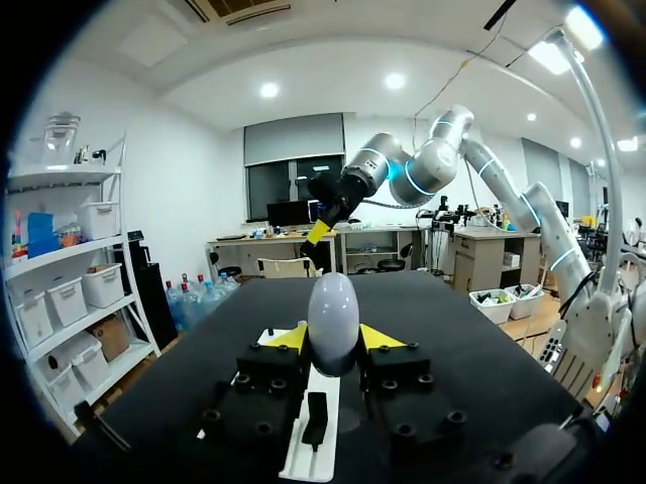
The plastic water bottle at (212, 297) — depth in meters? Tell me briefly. Somewhere near 1.515m.
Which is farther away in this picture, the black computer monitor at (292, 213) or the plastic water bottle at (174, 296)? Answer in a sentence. My answer is the black computer monitor.
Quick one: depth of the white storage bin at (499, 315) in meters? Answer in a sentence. The white storage bin at (499, 315) sits about 1.183m away.
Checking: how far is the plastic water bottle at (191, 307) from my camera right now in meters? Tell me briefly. Looks like 1.443m.
